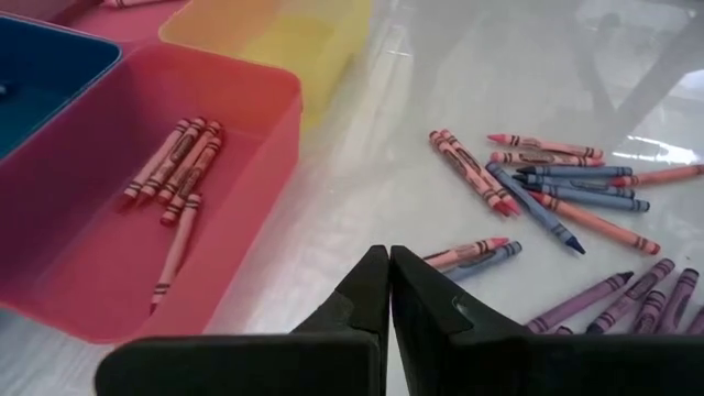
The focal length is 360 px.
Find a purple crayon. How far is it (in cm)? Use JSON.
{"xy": [622, 306], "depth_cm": 22.2}
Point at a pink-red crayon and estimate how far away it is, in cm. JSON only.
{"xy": [514, 141], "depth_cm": 29.8}
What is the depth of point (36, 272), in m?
0.216
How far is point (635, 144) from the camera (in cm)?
31.9
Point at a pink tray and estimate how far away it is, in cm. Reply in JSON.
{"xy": [84, 252], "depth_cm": 22.8}
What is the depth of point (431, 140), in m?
0.302
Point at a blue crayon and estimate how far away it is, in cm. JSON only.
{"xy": [543, 216], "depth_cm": 25.8}
